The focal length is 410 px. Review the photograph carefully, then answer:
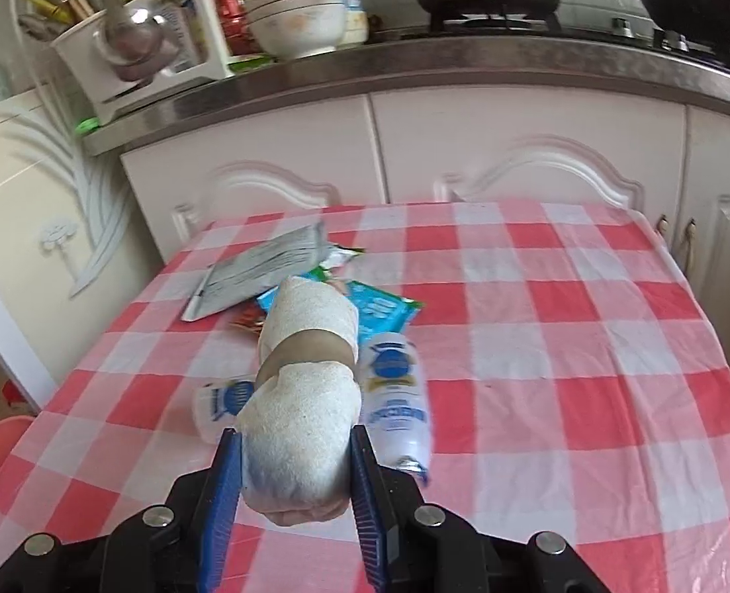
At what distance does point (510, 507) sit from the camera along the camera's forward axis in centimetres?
18.1

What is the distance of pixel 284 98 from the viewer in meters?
0.458

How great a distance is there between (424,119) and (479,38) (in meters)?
0.124

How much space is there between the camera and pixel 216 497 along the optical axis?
78mm

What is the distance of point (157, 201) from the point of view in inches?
22.65

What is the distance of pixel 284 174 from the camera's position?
52.1 centimetres

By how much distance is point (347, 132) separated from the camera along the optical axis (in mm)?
471

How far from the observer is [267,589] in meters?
0.158

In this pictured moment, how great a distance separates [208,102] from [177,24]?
0.131 metres

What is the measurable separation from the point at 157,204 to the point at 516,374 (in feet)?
1.886

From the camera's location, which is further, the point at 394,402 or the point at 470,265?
the point at 470,265

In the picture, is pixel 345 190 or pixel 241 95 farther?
pixel 345 190

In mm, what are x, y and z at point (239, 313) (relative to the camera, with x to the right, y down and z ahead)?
(-115, 15, 361)

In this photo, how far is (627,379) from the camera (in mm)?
231

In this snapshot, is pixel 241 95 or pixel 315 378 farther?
pixel 241 95

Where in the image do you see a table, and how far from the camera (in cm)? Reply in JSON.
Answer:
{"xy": [599, 368], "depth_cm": 24.4}

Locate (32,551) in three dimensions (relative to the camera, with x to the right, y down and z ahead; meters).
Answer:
(-0.061, 0.048, 0.046)

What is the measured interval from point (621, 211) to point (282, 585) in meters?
0.506
